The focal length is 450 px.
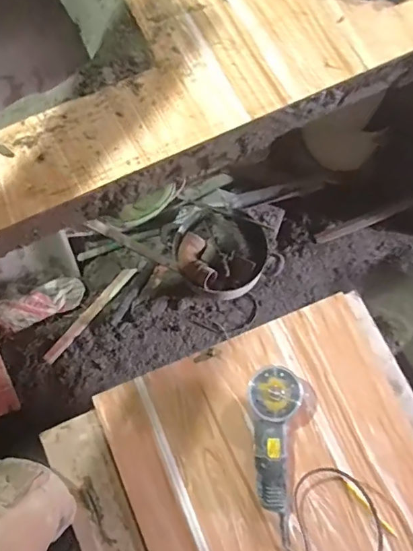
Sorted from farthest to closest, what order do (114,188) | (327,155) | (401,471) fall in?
(327,155) > (401,471) > (114,188)

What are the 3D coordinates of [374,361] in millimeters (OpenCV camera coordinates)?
(392, 203, 1074)

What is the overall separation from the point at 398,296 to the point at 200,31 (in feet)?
3.971

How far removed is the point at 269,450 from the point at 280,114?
654mm

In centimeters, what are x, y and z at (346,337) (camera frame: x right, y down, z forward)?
(32.8, 14.7, 107.7)

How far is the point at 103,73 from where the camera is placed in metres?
0.525

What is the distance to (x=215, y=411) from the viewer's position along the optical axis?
98.2 centimetres

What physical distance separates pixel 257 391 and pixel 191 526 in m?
0.321

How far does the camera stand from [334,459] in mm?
992

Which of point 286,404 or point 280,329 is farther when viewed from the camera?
point 280,329

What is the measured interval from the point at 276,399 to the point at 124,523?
413mm

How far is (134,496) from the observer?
0.921 m

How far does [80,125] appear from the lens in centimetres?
50.0

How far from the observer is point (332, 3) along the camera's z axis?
596 millimetres

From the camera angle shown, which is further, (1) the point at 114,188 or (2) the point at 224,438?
(2) the point at 224,438

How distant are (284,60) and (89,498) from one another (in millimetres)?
874

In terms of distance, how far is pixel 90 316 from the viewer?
1.397 meters

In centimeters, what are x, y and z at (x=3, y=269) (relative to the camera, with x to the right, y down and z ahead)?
(-66.8, -2.1, 141.5)

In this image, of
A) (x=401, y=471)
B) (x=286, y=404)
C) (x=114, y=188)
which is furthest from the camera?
(x=401, y=471)

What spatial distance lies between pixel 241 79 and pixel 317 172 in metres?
1.063

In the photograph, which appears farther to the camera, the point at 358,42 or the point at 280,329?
the point at 280,329

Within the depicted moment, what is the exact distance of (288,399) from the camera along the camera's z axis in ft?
2.981

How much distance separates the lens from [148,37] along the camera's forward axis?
0.545 meters
